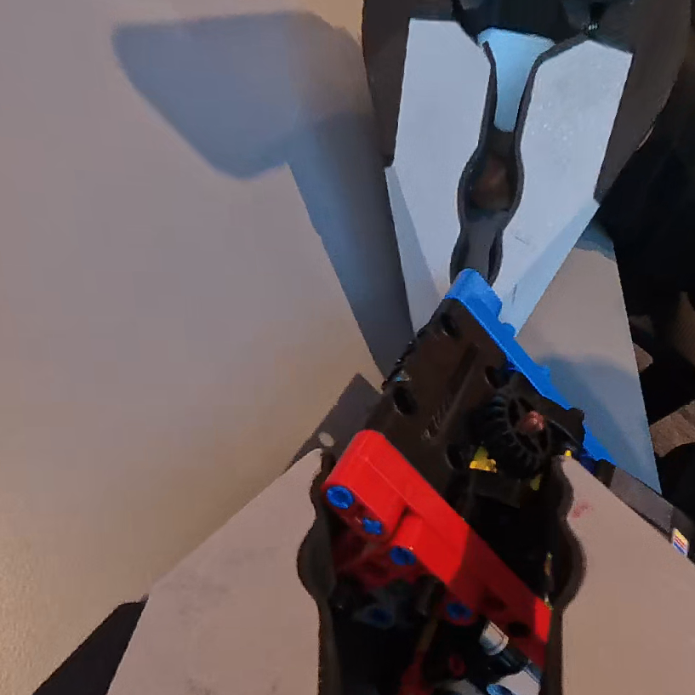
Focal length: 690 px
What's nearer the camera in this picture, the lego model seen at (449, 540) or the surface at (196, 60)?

the lego model seen at (449, 540)

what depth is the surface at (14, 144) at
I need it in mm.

177 millimetres

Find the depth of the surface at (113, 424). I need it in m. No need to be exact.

0.15 metres

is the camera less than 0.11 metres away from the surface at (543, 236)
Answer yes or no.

no

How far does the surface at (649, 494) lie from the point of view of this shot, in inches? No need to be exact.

6 inches

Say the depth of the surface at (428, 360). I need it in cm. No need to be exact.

15 centimetres

